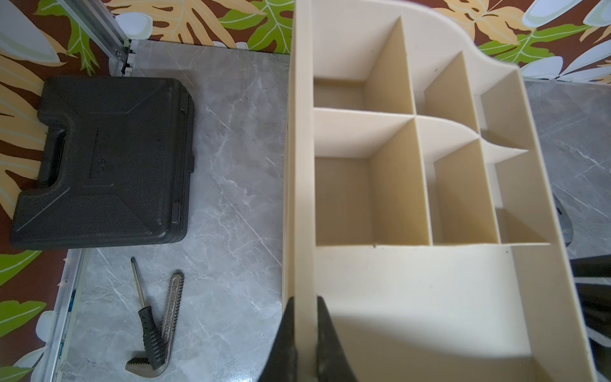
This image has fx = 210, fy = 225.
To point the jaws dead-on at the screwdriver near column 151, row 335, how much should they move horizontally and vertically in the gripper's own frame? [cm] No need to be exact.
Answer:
20 to the left, 21 down
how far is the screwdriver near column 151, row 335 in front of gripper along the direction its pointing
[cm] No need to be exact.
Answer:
11
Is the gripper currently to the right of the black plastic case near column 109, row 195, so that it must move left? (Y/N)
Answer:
Y
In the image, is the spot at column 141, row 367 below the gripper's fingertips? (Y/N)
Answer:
Y
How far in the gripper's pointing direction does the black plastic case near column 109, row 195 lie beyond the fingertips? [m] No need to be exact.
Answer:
0.18
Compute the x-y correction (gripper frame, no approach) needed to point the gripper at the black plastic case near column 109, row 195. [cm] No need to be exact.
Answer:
25 to the left, 4 down
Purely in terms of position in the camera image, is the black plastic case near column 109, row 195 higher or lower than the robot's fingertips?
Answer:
higher
